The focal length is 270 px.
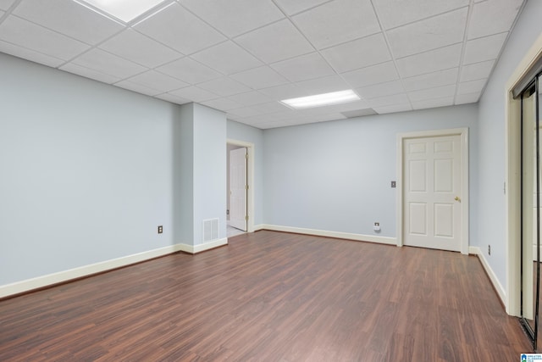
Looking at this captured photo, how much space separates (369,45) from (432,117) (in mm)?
2894

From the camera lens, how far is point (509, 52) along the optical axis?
2.38 m

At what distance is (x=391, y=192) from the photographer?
5055 mm

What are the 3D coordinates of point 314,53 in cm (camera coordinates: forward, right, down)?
(272, 44, -130)

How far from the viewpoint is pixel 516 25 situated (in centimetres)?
217

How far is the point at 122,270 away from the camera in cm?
364

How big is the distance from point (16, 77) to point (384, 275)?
4793 mm

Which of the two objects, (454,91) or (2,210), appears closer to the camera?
(2,210)

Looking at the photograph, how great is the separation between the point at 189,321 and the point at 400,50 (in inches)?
126

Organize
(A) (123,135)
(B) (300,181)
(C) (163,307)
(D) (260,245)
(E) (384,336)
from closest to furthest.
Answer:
(E) (384,336), (C) (163,307), (A) (123,135), (D) (260,245), (B) (300,181)

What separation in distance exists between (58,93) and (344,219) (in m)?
5.03

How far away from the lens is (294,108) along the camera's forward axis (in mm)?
4809

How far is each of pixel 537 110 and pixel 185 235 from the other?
4525 mm

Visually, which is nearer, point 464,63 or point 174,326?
point 174,326

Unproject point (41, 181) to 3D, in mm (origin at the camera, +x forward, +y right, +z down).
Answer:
(2988, -2580, 10)

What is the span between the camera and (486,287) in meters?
3.02

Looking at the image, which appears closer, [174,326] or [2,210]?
[174,326]

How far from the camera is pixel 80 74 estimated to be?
3.25m

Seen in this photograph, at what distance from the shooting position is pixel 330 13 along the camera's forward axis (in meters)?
2.06

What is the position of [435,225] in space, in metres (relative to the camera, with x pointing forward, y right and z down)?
(4.74, 2.93, 0.80)

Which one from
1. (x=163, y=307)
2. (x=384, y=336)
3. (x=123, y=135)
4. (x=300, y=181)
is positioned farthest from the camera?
(x=300, y=181)

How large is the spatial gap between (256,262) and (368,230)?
251 cm

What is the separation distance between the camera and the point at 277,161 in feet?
21.2
